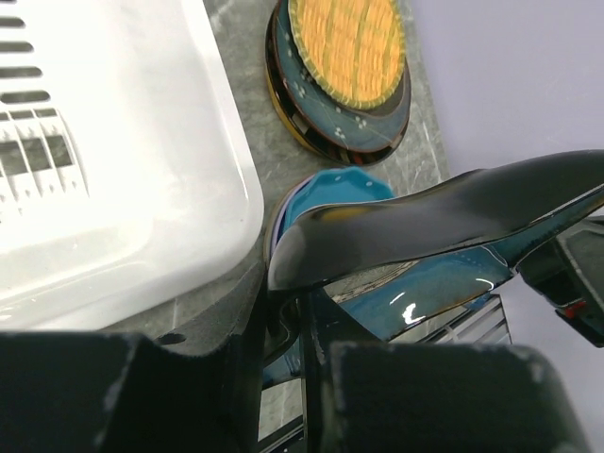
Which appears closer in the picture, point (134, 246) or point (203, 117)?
point (203, 117)

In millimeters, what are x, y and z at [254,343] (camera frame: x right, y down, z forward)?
(-12, 30, 97)

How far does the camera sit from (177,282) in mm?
185

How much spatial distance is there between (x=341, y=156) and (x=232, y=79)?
0.478 feet

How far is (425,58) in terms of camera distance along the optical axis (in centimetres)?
61.9

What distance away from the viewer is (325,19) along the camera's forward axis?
41.2 centimetres

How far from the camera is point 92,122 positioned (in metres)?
0.292

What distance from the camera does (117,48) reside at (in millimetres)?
284

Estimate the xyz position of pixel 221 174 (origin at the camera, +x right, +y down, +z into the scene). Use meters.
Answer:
(-0.047, -0.033, 0.221)

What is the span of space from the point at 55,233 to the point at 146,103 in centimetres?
11.8

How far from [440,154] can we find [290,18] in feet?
1.131

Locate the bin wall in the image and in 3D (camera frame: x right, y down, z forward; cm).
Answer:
[113, 170], at (-15.1, -4.7, 29.7)

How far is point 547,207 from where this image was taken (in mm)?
131

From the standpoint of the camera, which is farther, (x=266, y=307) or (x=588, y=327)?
(x=588, y=327)

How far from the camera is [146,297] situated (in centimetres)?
17.3

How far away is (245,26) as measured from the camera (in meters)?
0.414

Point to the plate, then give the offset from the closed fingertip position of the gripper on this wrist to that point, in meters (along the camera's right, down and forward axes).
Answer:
(453, 212), offset (0.061, -0.023, -0.016)

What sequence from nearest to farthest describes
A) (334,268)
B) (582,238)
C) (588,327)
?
(334,268), (582,238), (588,327)

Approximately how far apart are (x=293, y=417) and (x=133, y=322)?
0.197 meters
